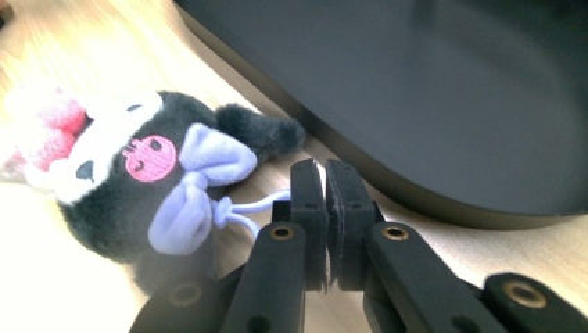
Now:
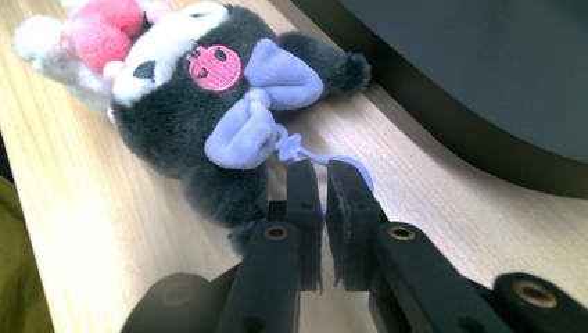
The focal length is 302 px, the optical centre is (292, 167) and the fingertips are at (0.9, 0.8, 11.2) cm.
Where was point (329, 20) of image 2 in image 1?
[265, 87]
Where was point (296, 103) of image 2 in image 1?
[231, 179]
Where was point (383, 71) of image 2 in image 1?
[319, 127]
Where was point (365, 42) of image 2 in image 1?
[296, 108]
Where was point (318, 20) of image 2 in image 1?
[258, 85]
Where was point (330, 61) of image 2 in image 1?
[264, 131]
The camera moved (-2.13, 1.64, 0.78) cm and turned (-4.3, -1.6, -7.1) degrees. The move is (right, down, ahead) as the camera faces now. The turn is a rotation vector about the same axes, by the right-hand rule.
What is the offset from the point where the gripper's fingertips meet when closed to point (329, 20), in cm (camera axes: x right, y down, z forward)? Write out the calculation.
In image 1: (265, 87)
Lens distortion: small
With the camera's turn undone = (265, 87) rotated by (4.3, 1.6, 7.1) degrees = (285, 60)
Parallax in x = 285 - 329 = -44 px
Pixels from centre = 285 - 292 = -7 px
Depth = (focal length * move right - pixels from centre * move ahead) / parallax = (302 * (-2.13) - (-7) * 0.78) / (-44) = (-643.26 - (-5.46)) / (-44) = -637.8 / (-44) = 14.5 cm
Right of the camera = (x - centre x) * depth / focal length = (329 - 292) * 14.5 / 302 = 1.8 cm
Down from the camera = (y - centre y) * depth / focal length = (20 - 167) * 14.5 / 302 = -7.1 cm
Offset = (right, down, depth) - fingertips = (1.8, -7.1, 14.5) - (0.9, 0.8, 11.2) = (0.9, -7.9, 3.3) cm
Between the fingers? no
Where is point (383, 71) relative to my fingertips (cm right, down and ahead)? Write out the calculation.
In image 1: (319, 127)
Lens distortion: small
With the camera's turn undone = (319, 127) rotated by (4.3, 1.6, 7.1) degrees = (334, 108)
Parallax in x = 334 - 383 = -49 px
Pixels from centre = 334 - 292 = 42 px
Depth = (focal length * move right - pixels from centre * move ahead) / parallax = (302 * (-2.13) - 42 * 0.78) / (-49) = (-643.26 - 32.76) / (-49) = -676.02 / (-49) = 13.8 cm
Right of the camera = (x - centre x) * depth / focal length = (383 - 292) * 13.8 / 302 = 4.2 cm
Down from the camera = (y - centre y) * depth / focal length = (71 - 167) * 13.8 / 302 = -4.4 cm
Offset = (right, down, depth) - fingertips = (4.2, -4.4, 13.8) - (0.9, 0.8, 11.2) = (3.3, -5.2, 2.6) cm
Between the fingers? no
